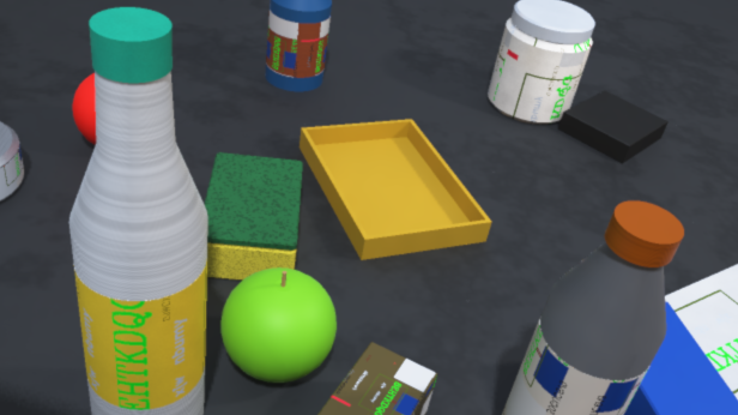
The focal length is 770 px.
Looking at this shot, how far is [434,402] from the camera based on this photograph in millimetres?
461

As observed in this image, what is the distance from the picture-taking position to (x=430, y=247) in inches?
22.65

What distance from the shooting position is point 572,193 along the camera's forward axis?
666 mm

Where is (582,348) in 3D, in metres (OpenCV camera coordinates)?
(0.096, 0.063, 0.347)

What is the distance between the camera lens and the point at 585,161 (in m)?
0.713

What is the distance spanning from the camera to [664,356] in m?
0.438

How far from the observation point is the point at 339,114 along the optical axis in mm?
717

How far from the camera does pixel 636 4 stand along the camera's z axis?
1.075 meters

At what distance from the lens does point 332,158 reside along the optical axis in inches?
25.61

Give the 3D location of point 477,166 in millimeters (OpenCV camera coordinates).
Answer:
(96, -36, 680)

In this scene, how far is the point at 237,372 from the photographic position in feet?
1.501

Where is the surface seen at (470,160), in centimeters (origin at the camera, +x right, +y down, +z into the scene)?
(9.0, -4.2, 68.6)
